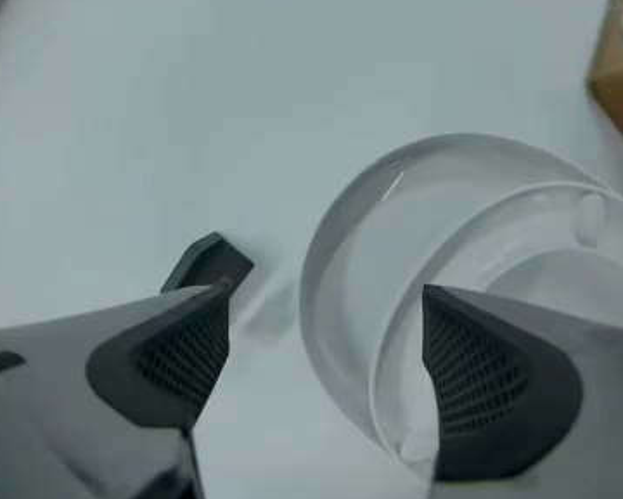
Along the camera's viewing axis, the spot at pixel column 161, row 271 is 557 millimeters out.
The image puts the spot at pixel column 386, row 134 at a depth of 433 millimeters.
In camera coordinates, the spot at pixel column 234, row 35 has a depth of 409 millimeters.
Along the optical axis, the spot at pixel column 250, row 28 is offset behind the spot at pixel column 327, row 302 by 101 millimeters.
The z-distance from the camera to the spot at pixel column 276, row 73 is 423 millimeters.
